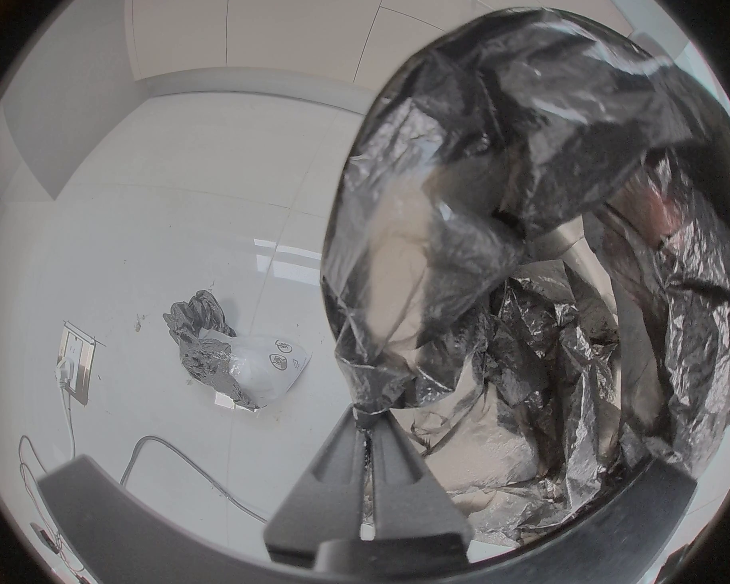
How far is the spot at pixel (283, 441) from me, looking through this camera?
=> About 23.1 centimeters.
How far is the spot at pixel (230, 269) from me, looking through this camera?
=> About 28.7 centimeters.
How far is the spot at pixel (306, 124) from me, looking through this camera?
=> About 45.5 centimeters.
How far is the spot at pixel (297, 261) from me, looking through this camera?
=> About 32.5 centimeters.
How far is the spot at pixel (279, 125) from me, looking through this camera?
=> About 42.8 centimeters.
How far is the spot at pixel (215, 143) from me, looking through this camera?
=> About 35.5 centimeters.
